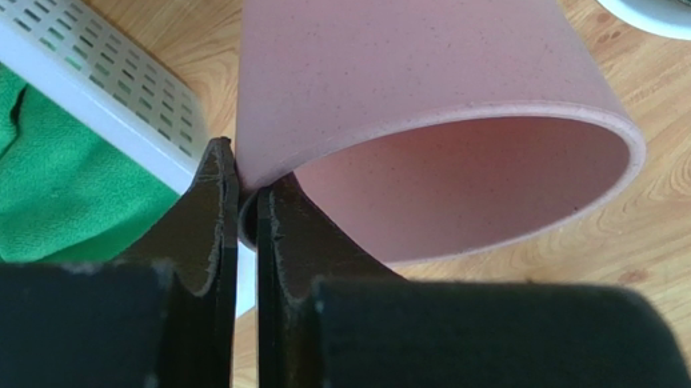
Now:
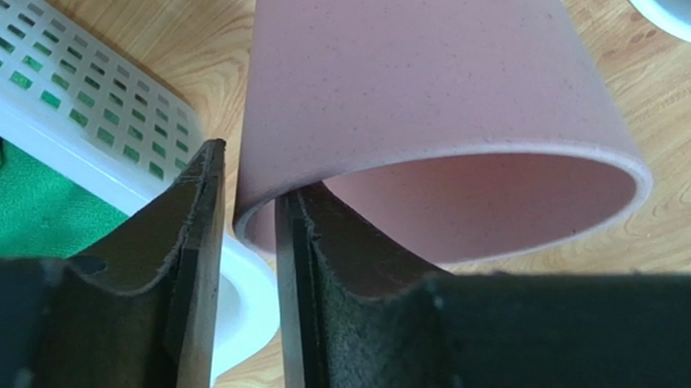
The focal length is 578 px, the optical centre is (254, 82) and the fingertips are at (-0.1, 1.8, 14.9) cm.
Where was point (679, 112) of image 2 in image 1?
[644, 111]
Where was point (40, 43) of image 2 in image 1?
[62, 19]
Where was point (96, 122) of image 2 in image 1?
[111, 88]
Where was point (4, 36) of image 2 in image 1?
[31, 9]
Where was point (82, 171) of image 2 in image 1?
[107, 124]
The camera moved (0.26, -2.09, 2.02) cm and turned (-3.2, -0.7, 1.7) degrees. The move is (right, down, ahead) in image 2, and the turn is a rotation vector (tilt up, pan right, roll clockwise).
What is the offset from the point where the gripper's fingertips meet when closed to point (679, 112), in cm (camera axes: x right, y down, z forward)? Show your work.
Same point in image 1: (644, 111)
Lens distortion: small
Corrected for the turn = (644, 111) rotated by (3.2, 0.7, -1.7) degrees = (654, 67)
Shift in y = 67 - 112 = -45 px
Pixels from centre = 67 - 82 = -15 px
Depth = (focal length * move down - pixels from centre * move ahead) / shift = (578 * (-2.09) - (-15) * 2.02) / (-45) = (-1208.02 - (-30.3)) / (-45) = -1177.72 / (-45) = 26.2 cm
Right of the camera: about 19.5 cm
Down from the camera: about 1.4 cm
Offset = (right, down, depth) - fingertips = (19.5, 1.4, 26.2) - (-0.1, 1.8, 14.9) = (19.6, -0.4, 11.3) cm
Between the fingers? no
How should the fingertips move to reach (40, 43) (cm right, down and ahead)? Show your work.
Same point in image 1: (62, 19)
Lens distortion: small
Corrected for the turn = (62, 19) rotated by (3.2, 0.7, -1.7) degrees = (66, -8)
Shift in y = -8 - 43 = -51 px
Pixels from centre = -8 - 82 = -90 px
Depth = (focal length * move down - pixels from centre * move ahead) / shift = (578 * (-2.09) - (-90) * 2.02) / (-51) = (-1208.02 - (-181.8)) / (-51) = -1026.22 / (-51) = 20.1 cm
Right of the camera = (x - centre x) * depth / focal length = (40 - 254) * 20.1 / 578 = -7.4 cm
Down from the camera = (y - centre y) * depth / focal length = (43 - 82) * 20.1 / 578 = -1.4 cm
Offset = (right, down, depth) - fingertips = (-7.4, -1.4, 20.1) - (-0.1, 1.8, 14.9) = (-7.3, -3.2, 5.2) cm
Between the fingers? no
